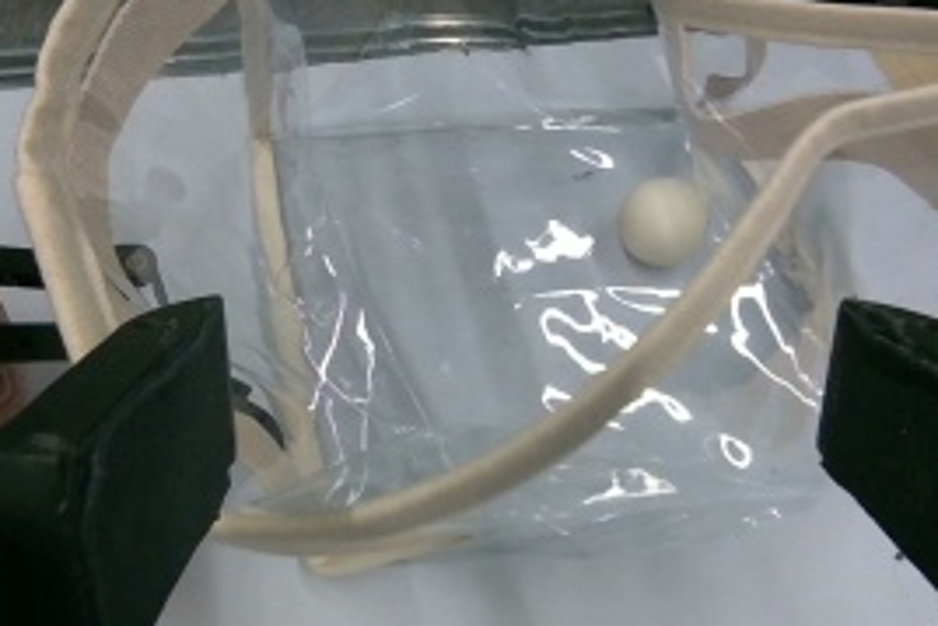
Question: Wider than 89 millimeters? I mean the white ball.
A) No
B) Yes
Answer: A) No

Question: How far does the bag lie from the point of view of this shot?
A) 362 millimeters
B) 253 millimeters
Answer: A) 362 millimeters

